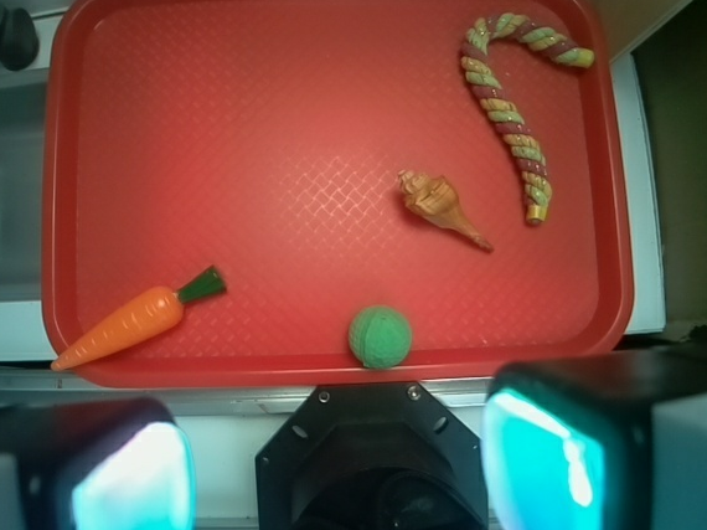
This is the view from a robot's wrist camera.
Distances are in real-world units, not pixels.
range the spot at [333, 56] to the spot at [434, 276] - 17 centimetres
the spot at [382, 336] distance from viewpoint - 23 centimetres
measured distance the spot at [504, 309] to the spot at [382, 336] - 10 centimetres
viewer distance to the spot at [504, 309] - 28 centimetres
depth at the spot at [434, 276] - 28 centimetres
the spot at [524, 289] z distance from camera - 28 centimetres
the spot at [354, 277]–the spot at [349, 355] distance - 5 centimetres
lens-to-spot at [349, 355] distance - 27 centimetres
